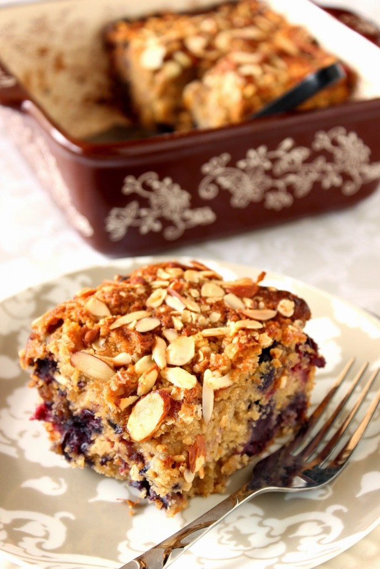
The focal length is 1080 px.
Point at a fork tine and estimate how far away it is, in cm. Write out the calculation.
Position in the image: (321, 408)
Edges: (292, 450), (354, 358)
Span in the image = sqrt((354 - 292)^2 + (450 - 358)^2) = 111 px
Real span ≈ 3.5 cm
Depth = focal length * real span / span in the image = 1080 * 3.5 / 111 = 34.1 cm
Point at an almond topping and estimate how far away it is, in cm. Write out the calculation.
Position in the image: (148, 415)
Edges: (132, 439), (164, 391)
Span in the image = sqrt((164 - 132)^2 + (439 - 391)^2) = 58 px
Real span ≈ 1.6 cm
Depth = focal length * real span / span in the image = 1080 * 1.6 / 58 = 29.8 cm
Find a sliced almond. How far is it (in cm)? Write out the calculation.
Position in the image: (207, 399)
Edges: (207, 369), (207, 424)
Span in the image = 424 - 369 = 55 px
Real span ≈ 1.6 cm
Depth = focal length * real span / span in the image = 1080 * 1.6 / 55 = 31.4 cm
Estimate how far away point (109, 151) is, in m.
0.408
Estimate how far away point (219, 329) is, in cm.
32.3
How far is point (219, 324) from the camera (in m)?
0.329
